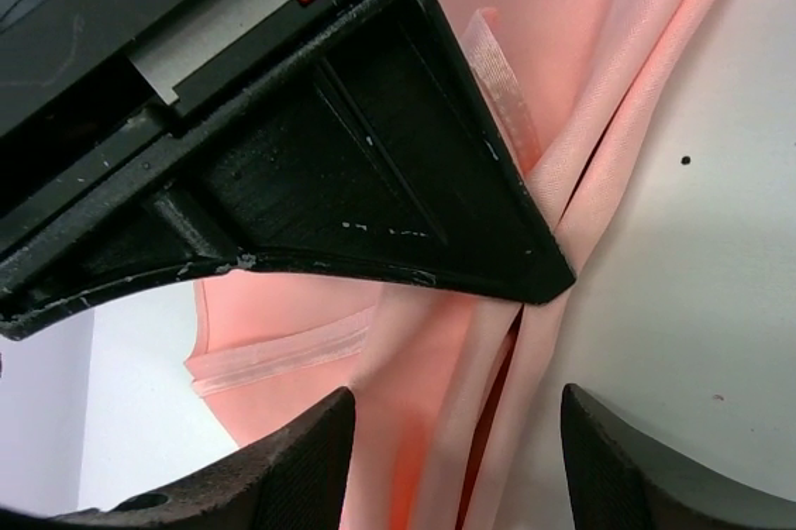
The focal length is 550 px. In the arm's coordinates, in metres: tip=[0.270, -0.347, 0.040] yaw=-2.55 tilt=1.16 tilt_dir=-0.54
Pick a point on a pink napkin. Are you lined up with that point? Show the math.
Pink napkin: at (443, 368)
Going straight down, the gripper lands at: (483, 397)
Gap right in the picture ≈ -0.015 m
Gap up in the picture ≈ 0.009 m
Picture right, in the arm's axes = (cos(yaw), sin(yaw)) = (cos(-2.55), sin(-2.55)) = (-0.830, -0.558)
Picture up, in the arm's axes = (-sin(yaw), cos(yaw)) = (0.558, -0.830)
Move = gap right * picture right + gap up * picture up = -0.015 * (-0.830, -0.558) + 0.009 * (0.558, -0.830) = (0.017, 0.001) m
New position = tip + move = (0.270, -0.347) + (0.017, 0.001) = (0.287, -0.346) m
Length of the move = sqrt(0.017^2 + 0.001^2) = 0.017 m
Lined up (within 0.02 m)? 0.017 < 0.02, so yes
